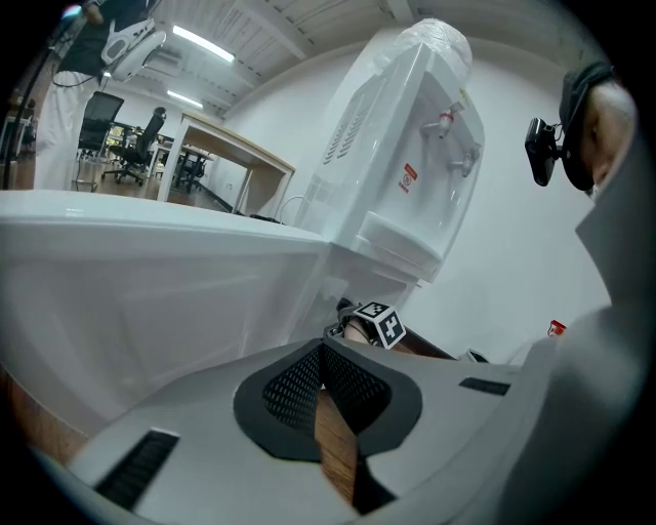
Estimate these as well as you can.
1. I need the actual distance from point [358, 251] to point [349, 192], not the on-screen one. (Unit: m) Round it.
0.08 m
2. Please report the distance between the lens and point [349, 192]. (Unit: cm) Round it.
19 cm
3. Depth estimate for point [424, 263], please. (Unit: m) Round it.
0.27 m
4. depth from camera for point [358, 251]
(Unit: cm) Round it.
21 cm
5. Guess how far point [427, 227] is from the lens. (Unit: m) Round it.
0.29 m
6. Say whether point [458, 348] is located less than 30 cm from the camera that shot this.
no
